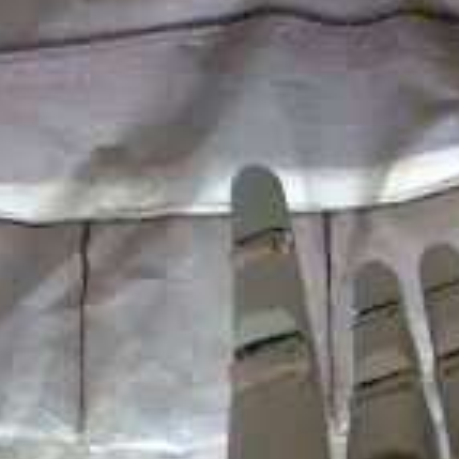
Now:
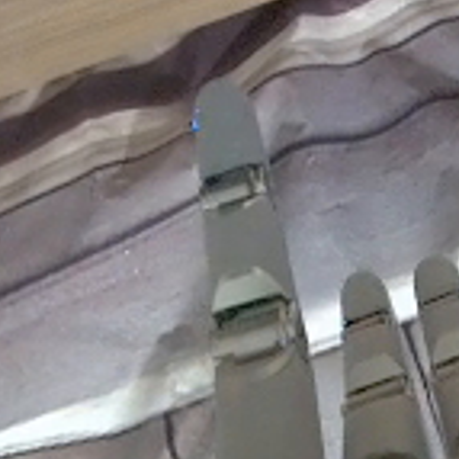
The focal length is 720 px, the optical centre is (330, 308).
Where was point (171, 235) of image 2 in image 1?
[129, 55]
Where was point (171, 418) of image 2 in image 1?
[89, 227]
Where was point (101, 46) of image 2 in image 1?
out of view
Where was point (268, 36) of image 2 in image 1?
out of view
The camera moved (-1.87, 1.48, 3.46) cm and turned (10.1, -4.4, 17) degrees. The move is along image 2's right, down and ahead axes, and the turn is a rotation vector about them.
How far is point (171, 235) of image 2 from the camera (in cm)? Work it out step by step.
Match in image 1: (129, 55)
Lens distortion: small, but non-square pixels can throw off triangulation
Depth by eye ≈ 47.7 cm
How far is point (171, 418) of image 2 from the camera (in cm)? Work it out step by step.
Match in image 1: (89, 227)
Lens distortion: small, but non-square pixels can throw off triangulation
Depth by eye ≈ 48.5 cm
